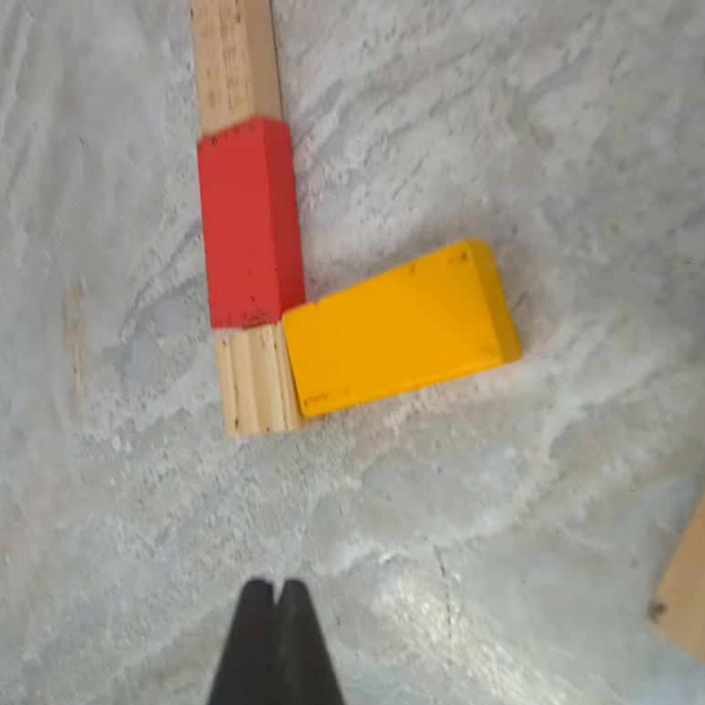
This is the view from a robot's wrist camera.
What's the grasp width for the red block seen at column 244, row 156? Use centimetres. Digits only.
3.2

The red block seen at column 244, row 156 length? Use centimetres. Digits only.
6.0

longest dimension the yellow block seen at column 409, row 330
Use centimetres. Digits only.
6.2

